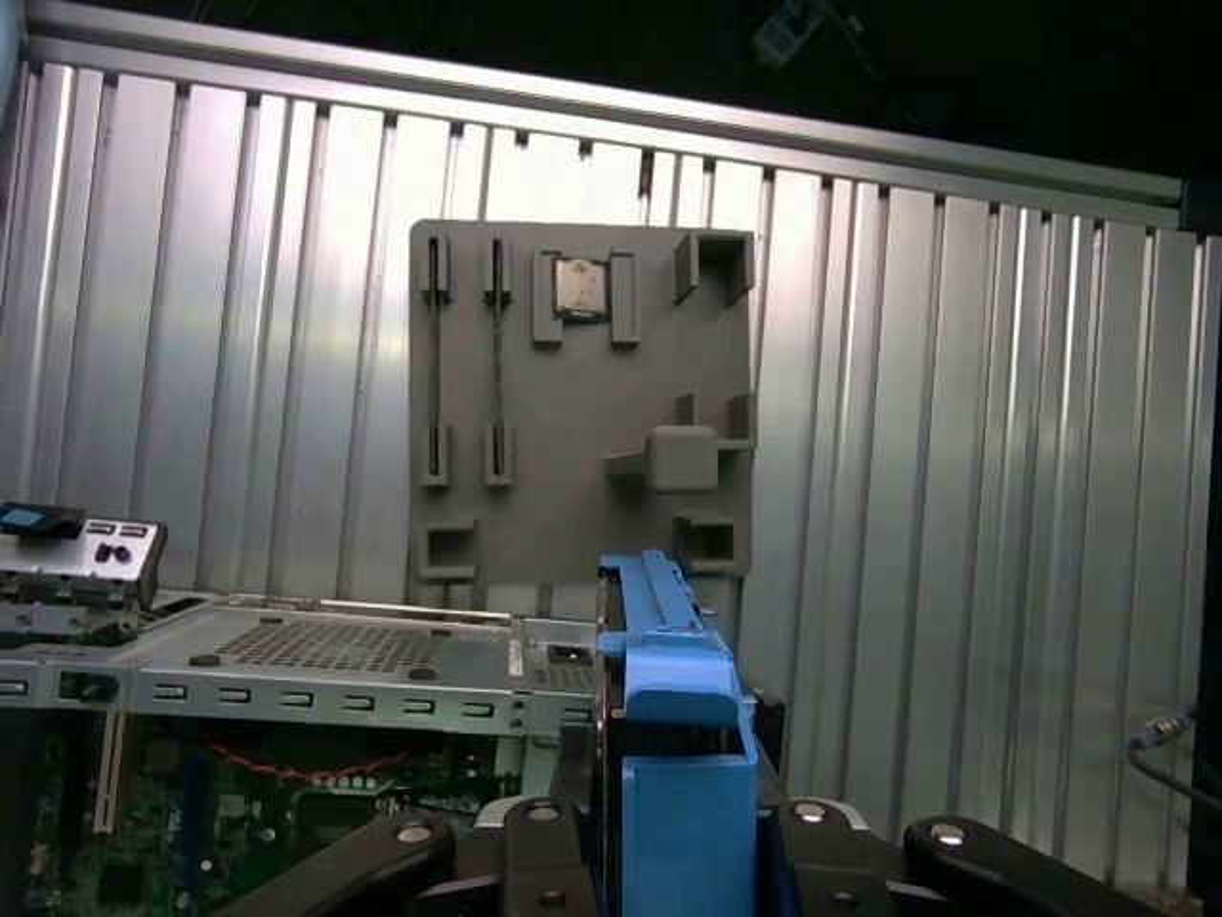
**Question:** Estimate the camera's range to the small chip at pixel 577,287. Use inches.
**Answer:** 18 in

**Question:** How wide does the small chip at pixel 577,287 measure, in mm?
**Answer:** 30 mm

